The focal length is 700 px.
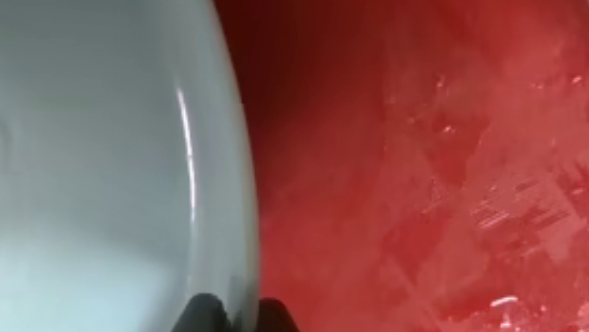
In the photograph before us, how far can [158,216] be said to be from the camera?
0.353ft

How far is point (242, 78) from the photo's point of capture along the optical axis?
0.100 m

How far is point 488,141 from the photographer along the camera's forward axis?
0.100 metres

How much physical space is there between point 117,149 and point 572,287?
6.9cm

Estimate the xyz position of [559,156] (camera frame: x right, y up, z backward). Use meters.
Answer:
(0.036, 0.002, -0.100)

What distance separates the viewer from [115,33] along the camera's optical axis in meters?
0.098

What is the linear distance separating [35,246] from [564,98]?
0.271 feet

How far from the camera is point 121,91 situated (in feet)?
0.332

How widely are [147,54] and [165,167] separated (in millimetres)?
17

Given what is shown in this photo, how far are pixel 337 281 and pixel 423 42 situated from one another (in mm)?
39

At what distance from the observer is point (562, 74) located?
9.5 cm

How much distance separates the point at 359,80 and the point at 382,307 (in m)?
0.036

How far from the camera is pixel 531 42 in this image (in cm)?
9.4

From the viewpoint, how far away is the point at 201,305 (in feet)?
0.296

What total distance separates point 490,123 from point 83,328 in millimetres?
72

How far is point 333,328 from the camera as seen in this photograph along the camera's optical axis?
11.5cm

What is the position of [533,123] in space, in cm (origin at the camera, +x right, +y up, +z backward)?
(3.2, 0.6, -9.8)

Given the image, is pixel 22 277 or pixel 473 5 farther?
pixel 22 277

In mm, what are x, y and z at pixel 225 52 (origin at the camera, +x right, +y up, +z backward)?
(-10, 16, -98)

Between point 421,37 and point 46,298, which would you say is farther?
point 46,298
